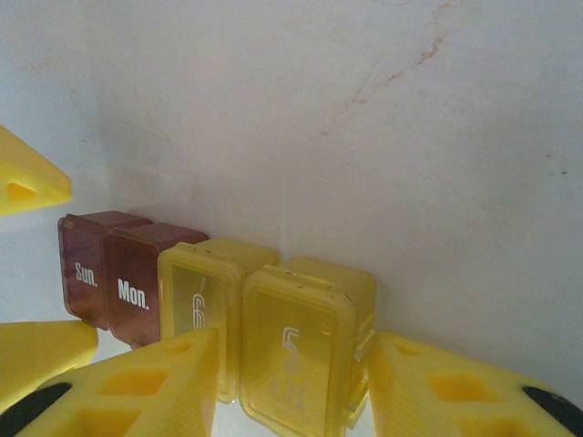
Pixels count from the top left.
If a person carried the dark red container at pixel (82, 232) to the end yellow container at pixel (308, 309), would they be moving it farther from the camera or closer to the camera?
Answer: closer
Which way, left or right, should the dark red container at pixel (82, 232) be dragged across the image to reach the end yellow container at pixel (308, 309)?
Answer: right
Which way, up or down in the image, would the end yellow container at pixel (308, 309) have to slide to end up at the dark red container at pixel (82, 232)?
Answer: up
